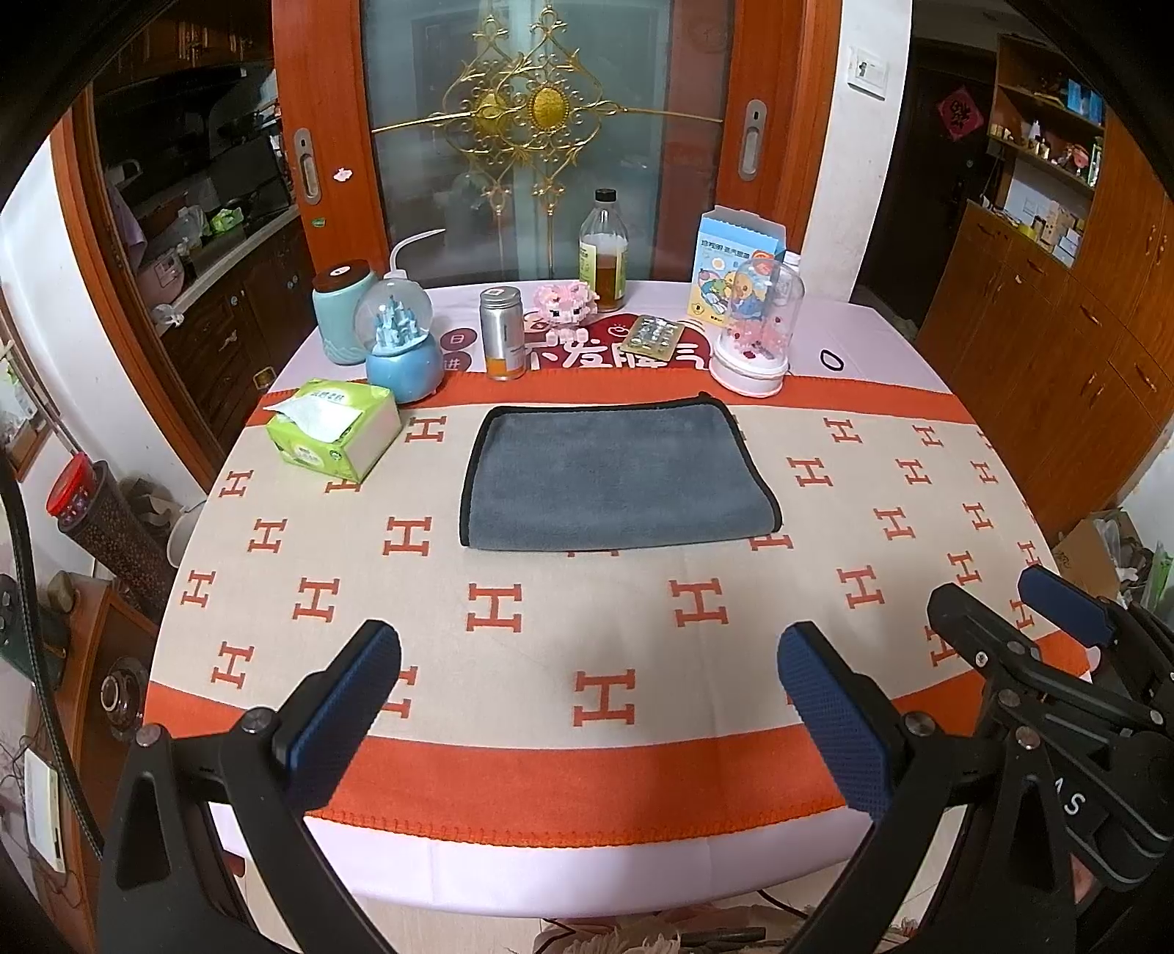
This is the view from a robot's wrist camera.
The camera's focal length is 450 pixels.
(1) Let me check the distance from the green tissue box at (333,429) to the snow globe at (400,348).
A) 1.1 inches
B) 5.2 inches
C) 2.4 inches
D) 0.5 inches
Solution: B
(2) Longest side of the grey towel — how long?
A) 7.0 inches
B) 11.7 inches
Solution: B
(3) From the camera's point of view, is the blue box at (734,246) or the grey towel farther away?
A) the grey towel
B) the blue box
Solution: B
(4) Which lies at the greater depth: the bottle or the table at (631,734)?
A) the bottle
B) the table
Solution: A
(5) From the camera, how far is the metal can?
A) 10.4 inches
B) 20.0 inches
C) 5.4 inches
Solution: B
